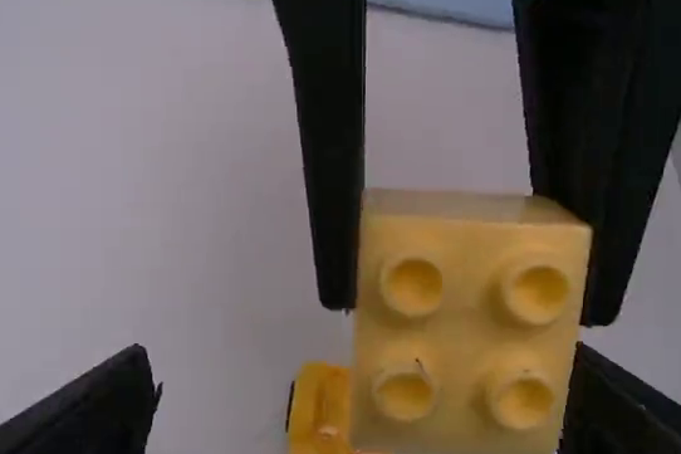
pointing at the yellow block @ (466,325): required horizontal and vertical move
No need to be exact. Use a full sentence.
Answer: The in-plane displacement between the gripper axis and the yellow block @ (466,325) amounts to 15 mm to the right and 28 mm up.
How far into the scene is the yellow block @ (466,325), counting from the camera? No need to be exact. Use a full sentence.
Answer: The depth of the yellow block @ (466,325) is 65 mm.
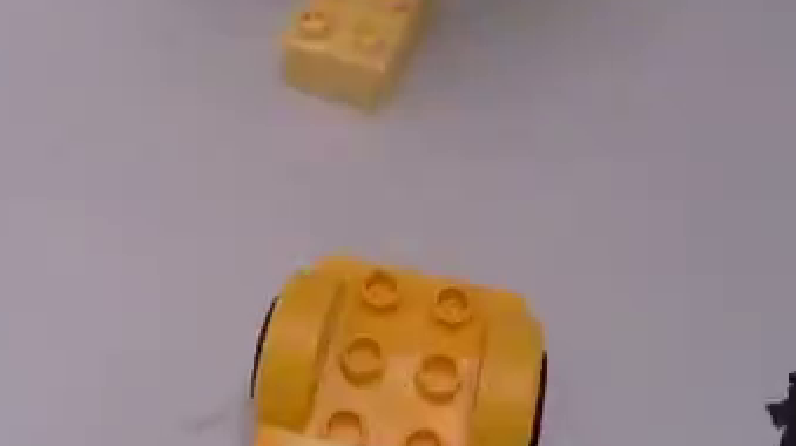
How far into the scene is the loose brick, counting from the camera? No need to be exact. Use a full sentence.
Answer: The depth of the loose brick is 257 mm.
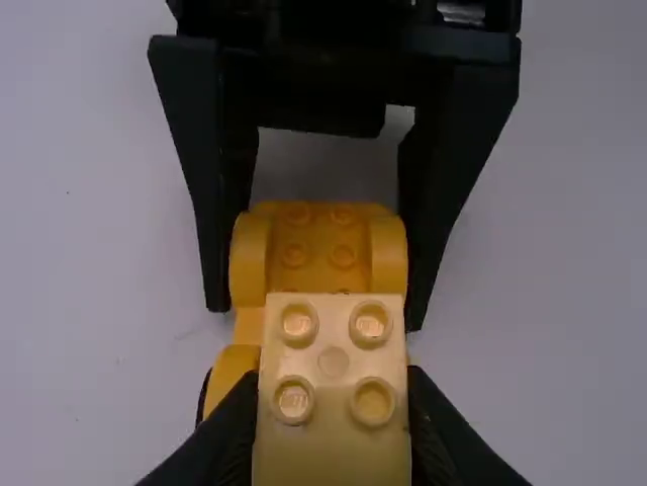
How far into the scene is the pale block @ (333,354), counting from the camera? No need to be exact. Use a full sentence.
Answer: The depth of the pale block @ (333,354) is 86 mm.
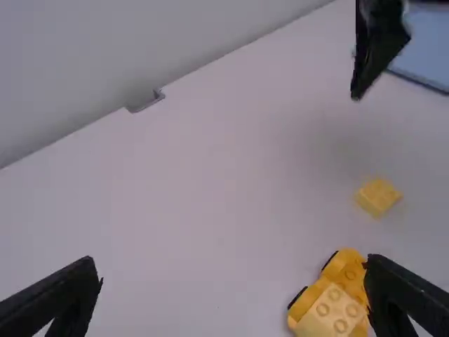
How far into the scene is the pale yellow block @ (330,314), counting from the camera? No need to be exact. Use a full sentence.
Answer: The depth of the pale yellow block @ (330,314) is 214 mm.
